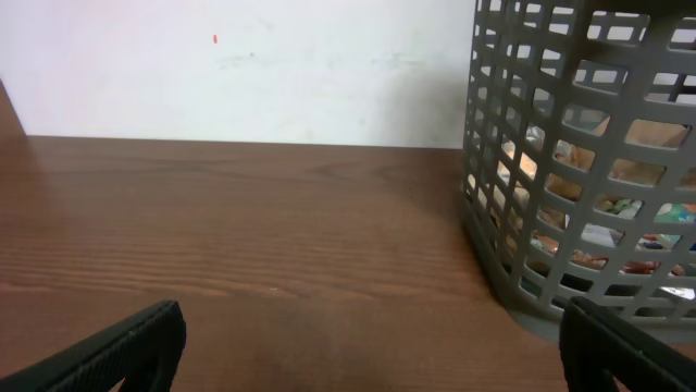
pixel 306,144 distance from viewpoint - 61.9 centimeters
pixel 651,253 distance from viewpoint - 22.1 centimeters
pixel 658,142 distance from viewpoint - 18.0 centimeters
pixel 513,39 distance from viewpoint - 25.0 centimeters
